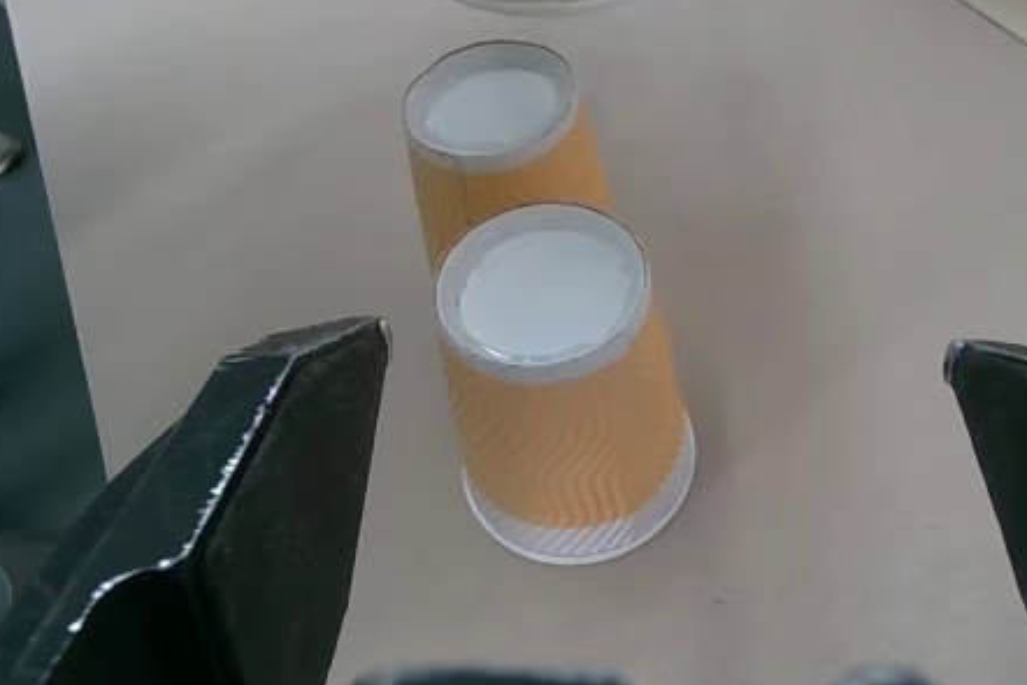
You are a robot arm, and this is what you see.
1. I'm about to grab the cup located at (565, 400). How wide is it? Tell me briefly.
To fit around the cup located at (565, 400), the fingers should spread 0.06m.
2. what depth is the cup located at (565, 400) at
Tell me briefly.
The distance from the camera to the cup located at (565, 400) is 0.21m.
